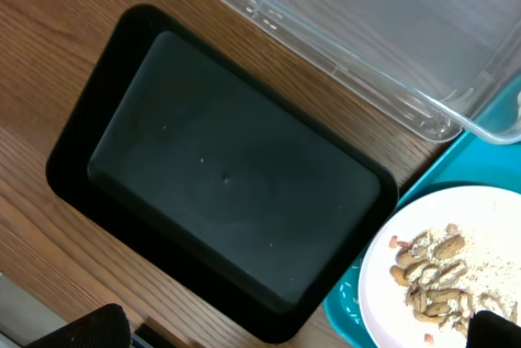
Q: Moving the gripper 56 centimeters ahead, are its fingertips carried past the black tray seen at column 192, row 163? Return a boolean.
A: true
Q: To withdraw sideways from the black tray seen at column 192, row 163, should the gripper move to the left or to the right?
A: right
